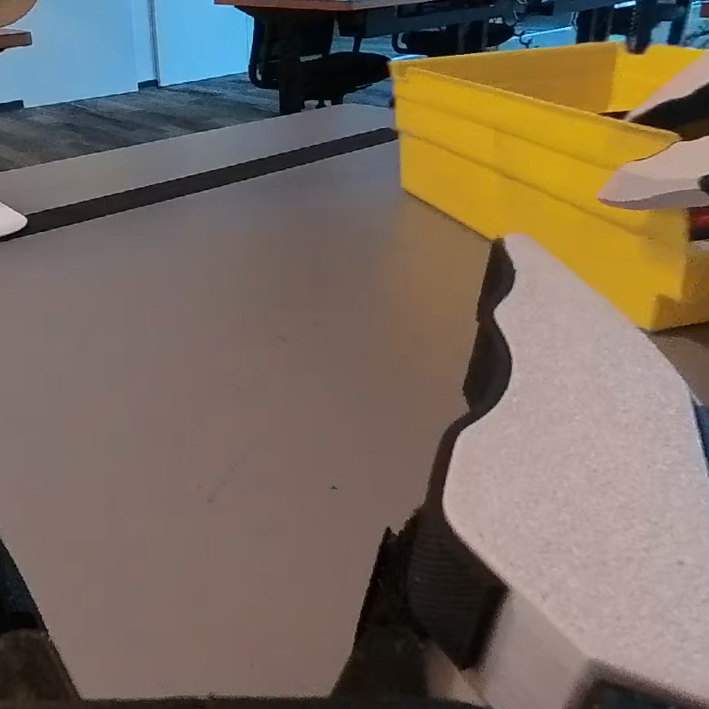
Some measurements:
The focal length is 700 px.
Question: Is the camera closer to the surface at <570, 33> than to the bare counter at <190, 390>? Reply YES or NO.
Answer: NO

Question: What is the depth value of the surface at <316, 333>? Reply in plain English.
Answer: The camera is separated from the surface at <316, 333> by 36.9 centimeters.

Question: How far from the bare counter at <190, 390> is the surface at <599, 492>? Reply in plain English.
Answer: In the real scene, the surface at <599, 492> and the bare counter at <190, 390> are separated by 25.4 centimeters, point to point.

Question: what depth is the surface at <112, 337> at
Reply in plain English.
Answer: The camera is separated from the surface at <112, 337> by 35.1 centimeters.

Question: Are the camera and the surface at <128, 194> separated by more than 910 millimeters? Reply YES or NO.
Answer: NO

